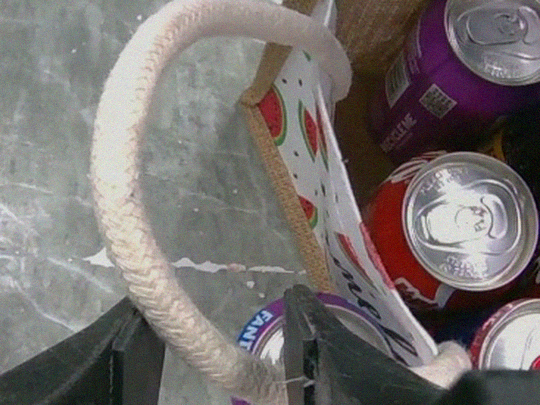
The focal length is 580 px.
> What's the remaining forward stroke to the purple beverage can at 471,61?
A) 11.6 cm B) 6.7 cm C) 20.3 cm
A
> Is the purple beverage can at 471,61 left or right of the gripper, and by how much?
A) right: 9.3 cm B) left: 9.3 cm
A
